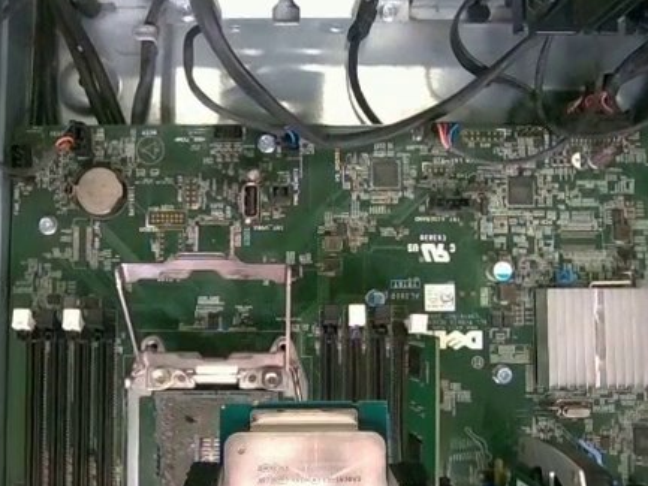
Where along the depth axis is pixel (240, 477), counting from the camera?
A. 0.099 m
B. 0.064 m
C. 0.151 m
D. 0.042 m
C
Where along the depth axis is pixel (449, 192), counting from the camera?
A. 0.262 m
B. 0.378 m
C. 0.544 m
A
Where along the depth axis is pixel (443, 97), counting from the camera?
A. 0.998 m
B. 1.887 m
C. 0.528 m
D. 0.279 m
D
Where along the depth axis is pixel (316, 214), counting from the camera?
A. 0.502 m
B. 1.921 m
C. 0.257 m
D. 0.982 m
C
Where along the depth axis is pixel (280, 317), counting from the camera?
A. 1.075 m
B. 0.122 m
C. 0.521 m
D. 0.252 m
D
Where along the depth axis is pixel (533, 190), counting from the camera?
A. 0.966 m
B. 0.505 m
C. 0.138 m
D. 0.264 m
D
